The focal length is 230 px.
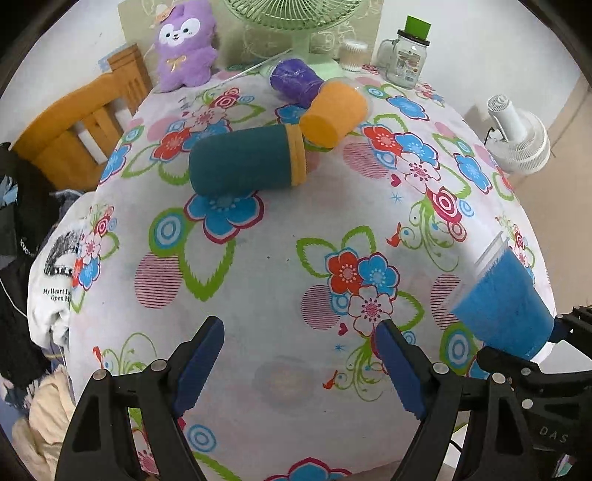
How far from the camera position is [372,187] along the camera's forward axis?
0.238 meters

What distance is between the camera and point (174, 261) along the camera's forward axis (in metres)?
0.198

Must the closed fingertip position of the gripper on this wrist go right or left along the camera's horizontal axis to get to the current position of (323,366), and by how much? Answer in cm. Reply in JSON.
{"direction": "right", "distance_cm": 2.1}

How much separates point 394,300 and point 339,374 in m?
0.082

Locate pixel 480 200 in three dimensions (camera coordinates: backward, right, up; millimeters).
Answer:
(-248, 271, 85)

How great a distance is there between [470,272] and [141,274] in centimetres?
35.4

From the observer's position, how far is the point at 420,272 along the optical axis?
203 millimetres

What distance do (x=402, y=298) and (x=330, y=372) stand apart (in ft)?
0.305

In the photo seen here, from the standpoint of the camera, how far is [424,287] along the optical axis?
7.75 inches

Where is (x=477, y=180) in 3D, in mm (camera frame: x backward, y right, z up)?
(-265, 289, 125)

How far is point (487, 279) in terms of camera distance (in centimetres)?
10.1

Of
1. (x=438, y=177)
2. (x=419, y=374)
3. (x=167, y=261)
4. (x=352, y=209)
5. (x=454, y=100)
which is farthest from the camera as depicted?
(x=454, y=100)

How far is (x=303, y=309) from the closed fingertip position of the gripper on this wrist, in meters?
0.057

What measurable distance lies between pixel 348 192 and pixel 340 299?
0.116 metres

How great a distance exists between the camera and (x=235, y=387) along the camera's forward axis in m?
0.159

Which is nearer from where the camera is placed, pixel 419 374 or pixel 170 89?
pixel 419 374

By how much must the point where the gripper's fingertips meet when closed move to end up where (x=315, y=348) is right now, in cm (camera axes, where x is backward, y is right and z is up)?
(-4.4, 1.4, -3.9)

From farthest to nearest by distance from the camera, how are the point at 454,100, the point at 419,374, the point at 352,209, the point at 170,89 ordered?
1. the point at 454,100
2. the point at 170,89
3. the point at 352,209
4. the point at 419,374

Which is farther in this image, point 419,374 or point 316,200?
point 316,200

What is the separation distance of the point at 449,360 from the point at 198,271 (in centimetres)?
25.6

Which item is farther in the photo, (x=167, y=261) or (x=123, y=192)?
(x=123, y=192)

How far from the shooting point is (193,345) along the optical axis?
8.7 cm

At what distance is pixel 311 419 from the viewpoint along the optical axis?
0.151 m

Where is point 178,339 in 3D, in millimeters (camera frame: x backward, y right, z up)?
(-171, -104, -71)

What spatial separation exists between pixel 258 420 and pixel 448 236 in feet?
0.877

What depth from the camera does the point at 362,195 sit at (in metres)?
0.233

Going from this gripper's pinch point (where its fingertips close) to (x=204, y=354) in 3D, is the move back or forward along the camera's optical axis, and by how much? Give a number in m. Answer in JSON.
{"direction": "back", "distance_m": 0.041}
